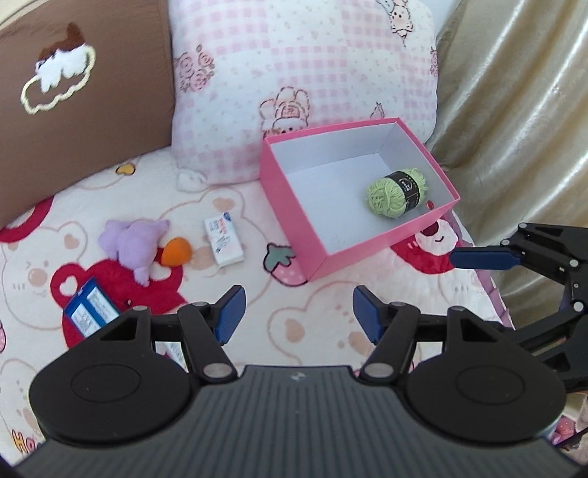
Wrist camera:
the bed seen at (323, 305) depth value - 40.4 centimeters
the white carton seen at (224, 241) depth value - 40.9 centimeters
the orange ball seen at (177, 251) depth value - 37.7 centimeters
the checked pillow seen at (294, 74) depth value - 42.5 centimeters
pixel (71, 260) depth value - 34.3 centimeters
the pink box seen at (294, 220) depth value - 38.9 centimeters
